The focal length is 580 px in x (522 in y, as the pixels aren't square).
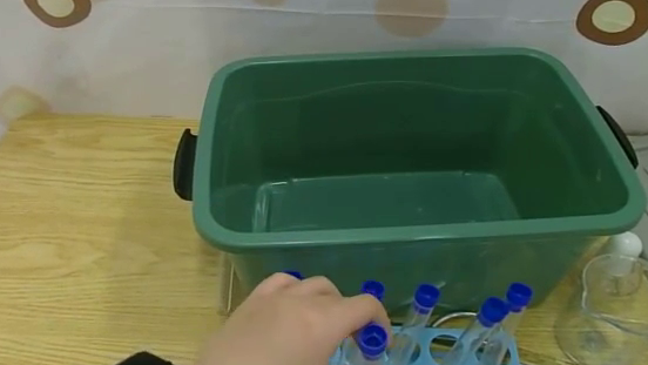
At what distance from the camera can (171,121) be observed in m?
0.746

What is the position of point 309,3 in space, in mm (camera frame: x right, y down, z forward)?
(-16, -208, 589)

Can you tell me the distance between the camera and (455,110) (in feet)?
1.966

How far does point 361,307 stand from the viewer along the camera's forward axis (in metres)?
0.321

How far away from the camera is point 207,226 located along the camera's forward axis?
0.416 meters

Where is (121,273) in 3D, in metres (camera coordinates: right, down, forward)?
(-0.202, 0.099, 0.595)

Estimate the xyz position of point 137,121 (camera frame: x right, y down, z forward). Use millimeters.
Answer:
(-240, -87, 743)

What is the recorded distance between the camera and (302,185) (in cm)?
66.5

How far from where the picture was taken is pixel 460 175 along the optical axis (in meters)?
0.668

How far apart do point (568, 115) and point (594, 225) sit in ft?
0.475

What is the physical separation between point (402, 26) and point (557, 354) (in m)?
0.376

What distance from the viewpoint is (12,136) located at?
2.361 ft

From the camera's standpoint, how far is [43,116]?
0.743 meters

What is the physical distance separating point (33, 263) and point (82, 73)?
0.248 metres

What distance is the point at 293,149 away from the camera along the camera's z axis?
2.093 feet
